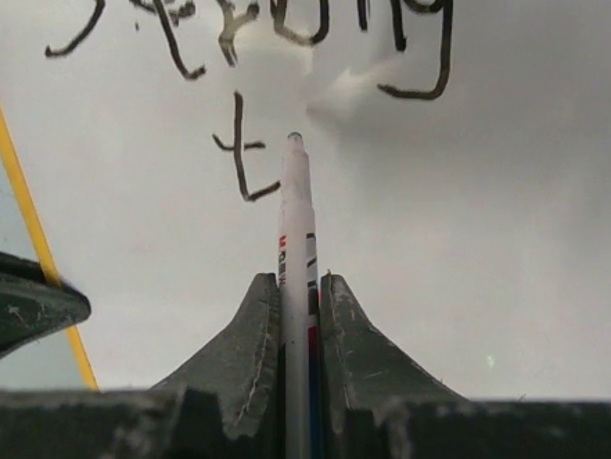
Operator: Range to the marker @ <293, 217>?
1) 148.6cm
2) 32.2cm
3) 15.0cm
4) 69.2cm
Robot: 3
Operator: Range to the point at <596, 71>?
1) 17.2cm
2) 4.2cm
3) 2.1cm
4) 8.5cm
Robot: 1
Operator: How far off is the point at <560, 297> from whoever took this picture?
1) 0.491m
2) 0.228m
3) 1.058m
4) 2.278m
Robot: 2
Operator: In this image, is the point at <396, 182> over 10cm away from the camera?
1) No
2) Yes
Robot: 2
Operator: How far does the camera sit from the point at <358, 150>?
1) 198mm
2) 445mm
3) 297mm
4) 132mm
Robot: 1
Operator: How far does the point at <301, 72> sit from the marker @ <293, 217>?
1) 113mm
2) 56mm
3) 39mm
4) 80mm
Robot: 2
